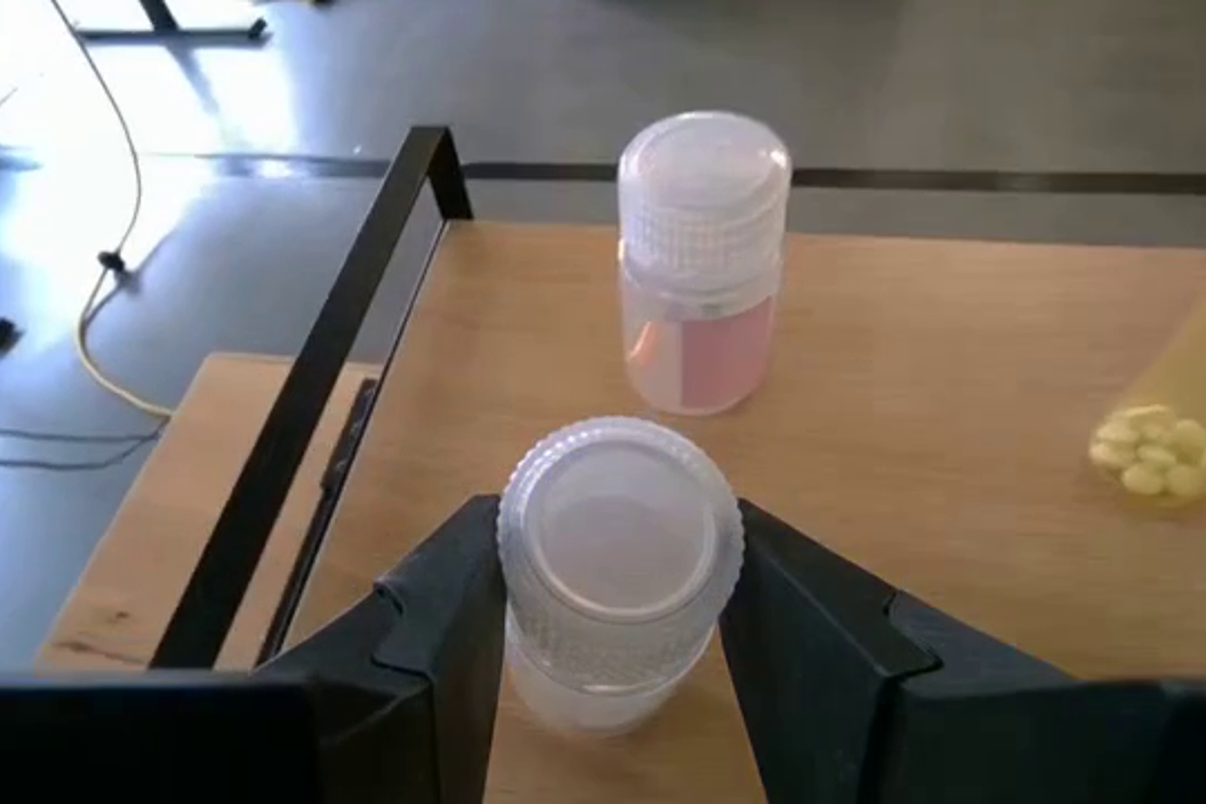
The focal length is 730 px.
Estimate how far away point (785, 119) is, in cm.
185.8
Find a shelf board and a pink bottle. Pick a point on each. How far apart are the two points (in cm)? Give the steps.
Shelf board: at (910, 450), depth ≈ 16.2 cm
Pink bottle: at (702, 269), depth ≈ 13.4 cm
Offset in the image plane ≈ 6.3 cm
Depth offset = 16.2 - 13.4 = 2.8 cm
Straight-line distance = sqrt(offset in the image plane^2 + depth offset^2) = sqrt(6.3^2 + 2.8^2) = 6.9 cm
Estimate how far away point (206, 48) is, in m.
2.46
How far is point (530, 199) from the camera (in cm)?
179.1
